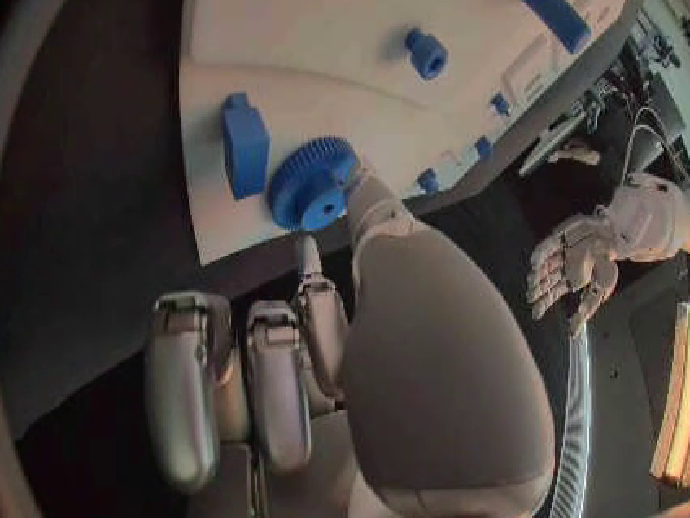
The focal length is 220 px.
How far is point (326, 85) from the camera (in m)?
0.08
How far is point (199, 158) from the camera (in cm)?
6.9
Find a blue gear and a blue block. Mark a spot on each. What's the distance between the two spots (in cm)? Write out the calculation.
Blue gear: pixel (306, 191), depth ~ 11.3 cm
Blue block: pixel (246, 140), depth ~ 5.6 cm
Offset in the image plane ~ 0.6 cm
Depth offset = 11.3 - 5.6 = 5.7 cm
Straight-line distance = sqrt(offset in the image plane**2 + depth offset**2) = sqrt(0.6**2 + 5.7**2) = 5.7 cm
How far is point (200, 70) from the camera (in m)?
0.04
